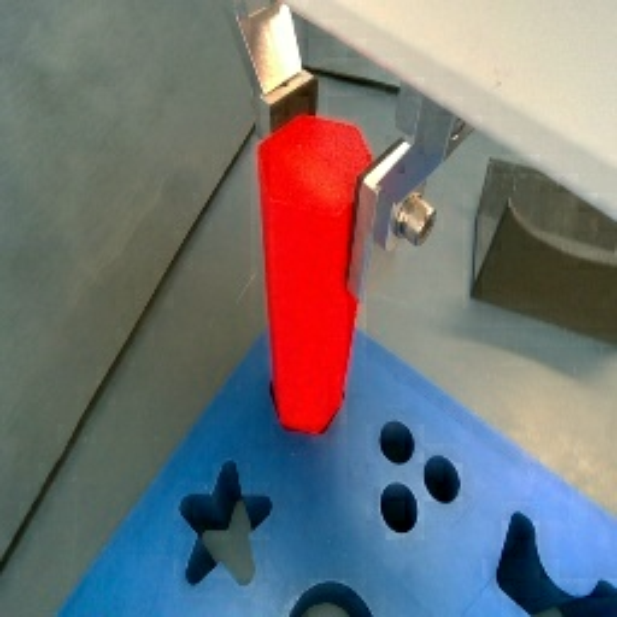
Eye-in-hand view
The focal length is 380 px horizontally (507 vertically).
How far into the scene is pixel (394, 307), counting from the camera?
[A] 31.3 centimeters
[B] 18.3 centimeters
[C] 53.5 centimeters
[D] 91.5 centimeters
[A]
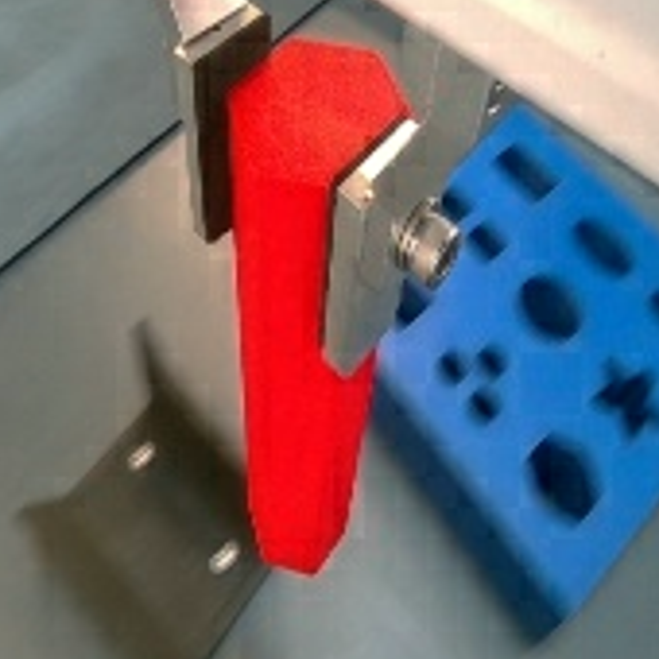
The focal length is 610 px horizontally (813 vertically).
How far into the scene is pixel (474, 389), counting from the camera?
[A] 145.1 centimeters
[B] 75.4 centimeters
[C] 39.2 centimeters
[C]
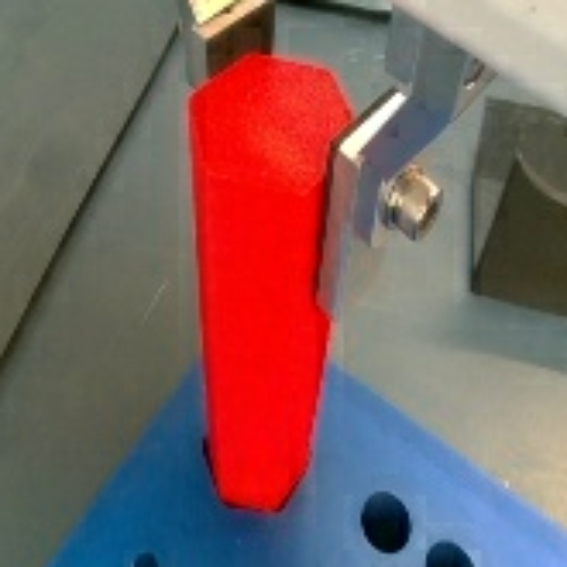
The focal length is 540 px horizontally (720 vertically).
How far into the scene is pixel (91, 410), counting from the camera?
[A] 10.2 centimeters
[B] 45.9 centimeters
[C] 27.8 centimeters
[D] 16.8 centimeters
[C]
